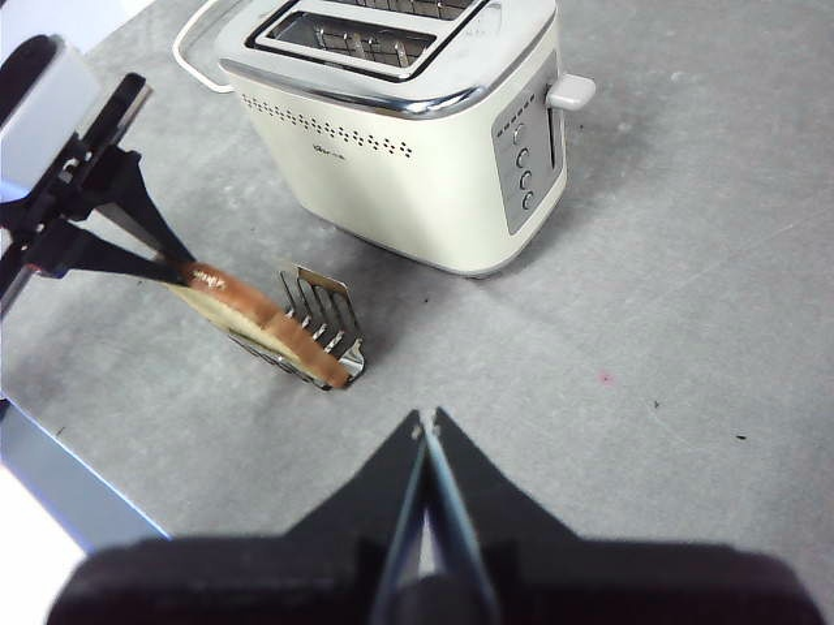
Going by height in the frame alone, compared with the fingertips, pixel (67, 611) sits lower.
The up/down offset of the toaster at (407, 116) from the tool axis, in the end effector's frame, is 2 in up.
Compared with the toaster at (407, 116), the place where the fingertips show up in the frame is lower.
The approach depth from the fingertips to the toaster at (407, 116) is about 11 in.
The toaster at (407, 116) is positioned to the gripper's left.
